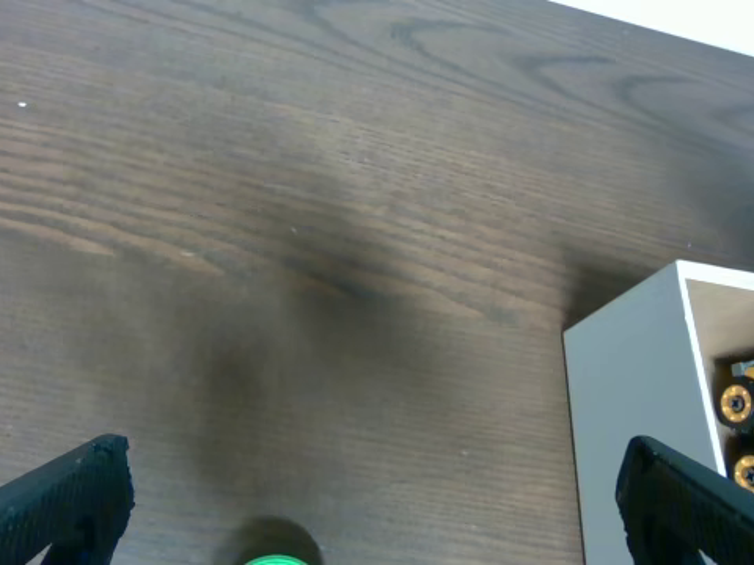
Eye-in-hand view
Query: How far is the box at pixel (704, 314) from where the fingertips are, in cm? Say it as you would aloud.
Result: twenty-five centimetres
